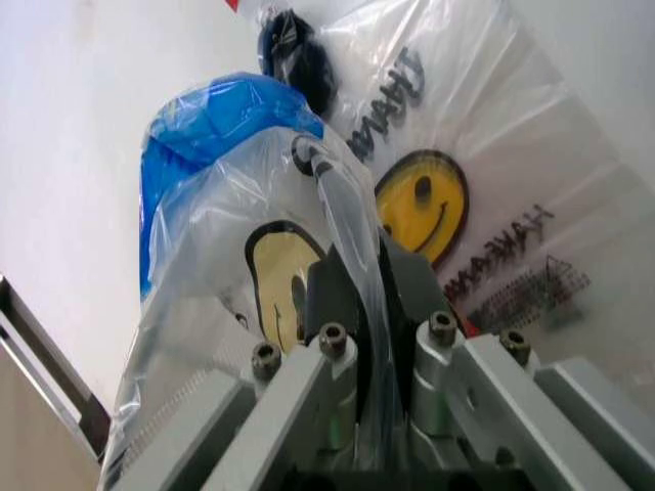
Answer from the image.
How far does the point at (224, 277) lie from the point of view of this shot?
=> ~18.5 cm
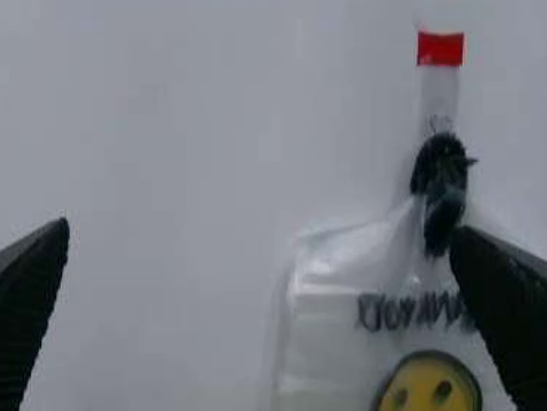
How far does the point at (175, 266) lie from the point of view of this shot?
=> ~44.3 cm
